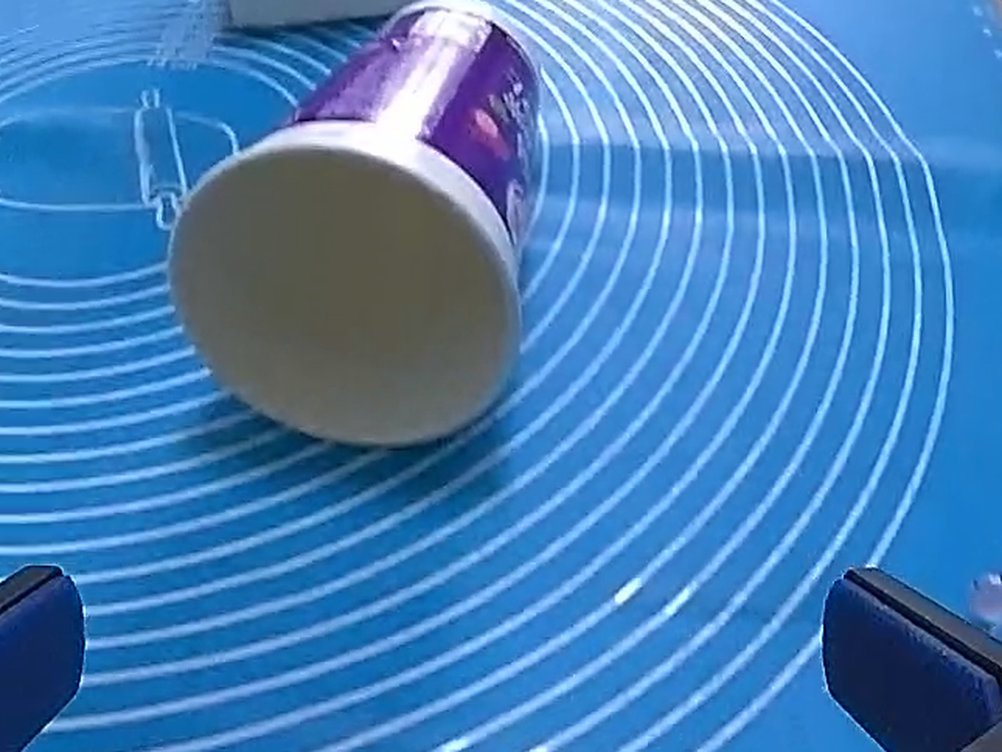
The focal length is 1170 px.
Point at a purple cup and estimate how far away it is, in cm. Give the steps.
Pixel: (348, 254)
Edge pixels: (291, 120), (507, 374)
Size in pixels = sqrt((507 - 291)**2 + (374 - 120)**2) = 333 px
Real size ~ 7.2 cm
Distance from the camera = focal length * real size / size in pixels = 1170 * 7.2 / 333 = 25.3 cm
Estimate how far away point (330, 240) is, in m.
0.243
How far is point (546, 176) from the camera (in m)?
0.360
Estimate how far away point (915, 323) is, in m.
0.308
